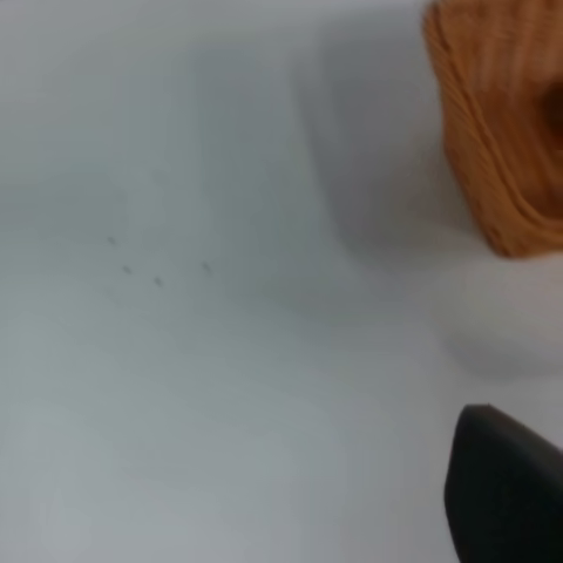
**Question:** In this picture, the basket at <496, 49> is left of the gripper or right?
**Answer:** Right.

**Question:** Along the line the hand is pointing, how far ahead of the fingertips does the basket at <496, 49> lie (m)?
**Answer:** 0.372 m.

